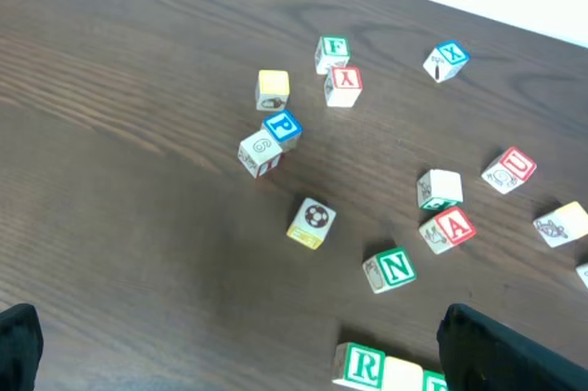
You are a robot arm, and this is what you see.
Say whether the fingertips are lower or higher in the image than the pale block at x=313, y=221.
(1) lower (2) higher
(1) lower
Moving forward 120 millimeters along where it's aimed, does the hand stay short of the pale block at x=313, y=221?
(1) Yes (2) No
(1) Yes
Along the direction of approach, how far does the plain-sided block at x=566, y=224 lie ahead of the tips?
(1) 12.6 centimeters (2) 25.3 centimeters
(2) 25.3 centimeters
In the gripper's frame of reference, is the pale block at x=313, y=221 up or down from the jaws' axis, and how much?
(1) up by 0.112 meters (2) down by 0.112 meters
(2) down by 0.112 meters
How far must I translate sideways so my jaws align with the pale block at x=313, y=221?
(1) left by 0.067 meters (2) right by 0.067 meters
(2) right by 0.067 meters
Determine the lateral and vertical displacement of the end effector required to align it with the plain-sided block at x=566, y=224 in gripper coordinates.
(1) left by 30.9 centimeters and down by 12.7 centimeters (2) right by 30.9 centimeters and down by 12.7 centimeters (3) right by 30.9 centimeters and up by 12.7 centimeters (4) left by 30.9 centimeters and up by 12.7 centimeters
(2) right by 30.9 centimeters and down by 12.7 centimeters
